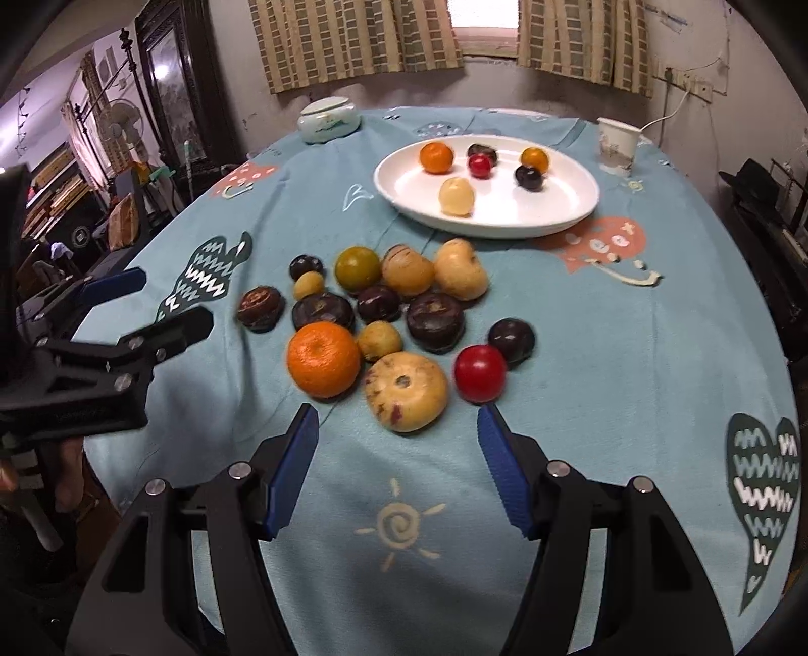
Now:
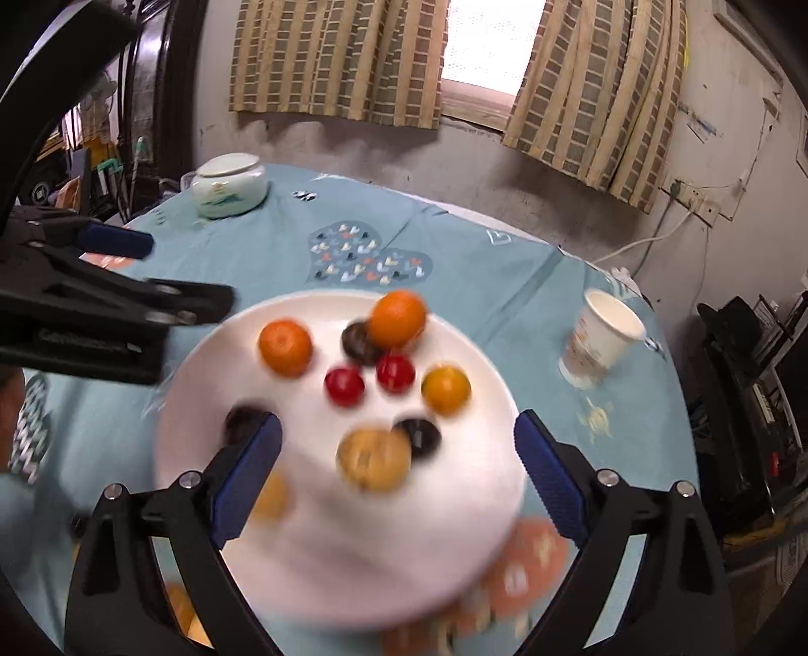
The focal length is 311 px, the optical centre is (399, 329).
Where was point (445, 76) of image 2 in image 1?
[455, 24]
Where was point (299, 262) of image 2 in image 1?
[414, 140]
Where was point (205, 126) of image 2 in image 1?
[247, 115]
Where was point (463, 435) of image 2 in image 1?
[555, 182]
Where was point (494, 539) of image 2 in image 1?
[592, 200]
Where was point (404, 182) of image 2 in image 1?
hidden
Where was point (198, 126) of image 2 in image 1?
[240, 117]
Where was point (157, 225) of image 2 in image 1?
[276, 156]
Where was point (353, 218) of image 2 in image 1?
[435, 120]
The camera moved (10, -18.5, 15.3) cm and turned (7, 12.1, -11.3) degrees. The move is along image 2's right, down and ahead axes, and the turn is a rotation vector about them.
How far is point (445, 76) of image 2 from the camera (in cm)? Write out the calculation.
In image 1: (455, 24)
Lens distortion: too large to triangulate
Estimated depth ≈ 72.9 cm
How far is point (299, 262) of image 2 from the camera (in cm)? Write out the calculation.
In image 1: (414, 140)
Lens distortion: too large to triangulate
Estimated depth ≈ 34.6 cm
